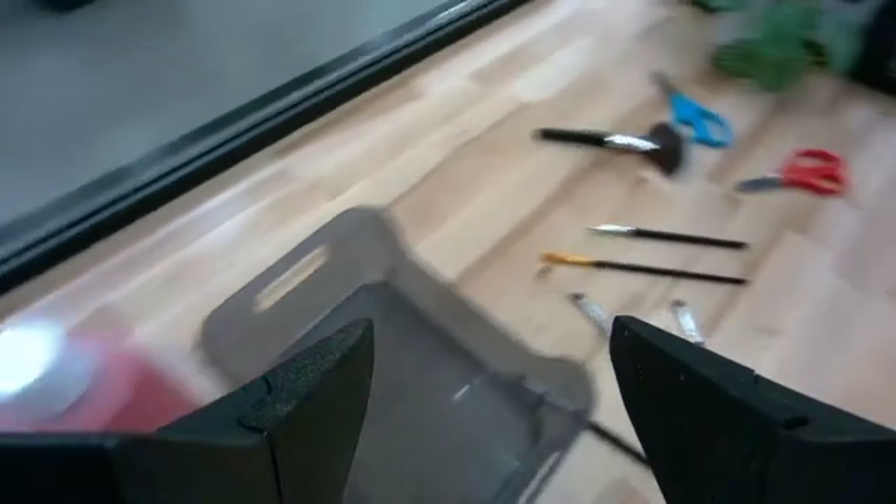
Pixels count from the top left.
Q1. Work out how far left or right the white cap at pixel (x=48, y=366) is from the claw. [mm]
A1. 146 mm to the left.

Q2. The pink bottle at pixel (x=79, y=384): how far in front of the fingers, along the direction the hand points? [mm]
A2. 43 mm.

Q3. Should you shift left or right to be lined up with the pink bottle at pixel (x=79, y=384)?
A3. Left.

Q4. How much approach distance remains between the fingertips and the white cap at pixel (x=48, y=366)? [mm]
A4. 33 mm.

Q5. What's the image-vertical offset of the white cap at pixel (x=48, y=366) from the gripper's line in the wrist camera? [mm]
A5. 31 mm down.

Q6. in the cam frame, jaws up or down toward the pink bottle at pixel (x=79, y=384)
A6. Down.

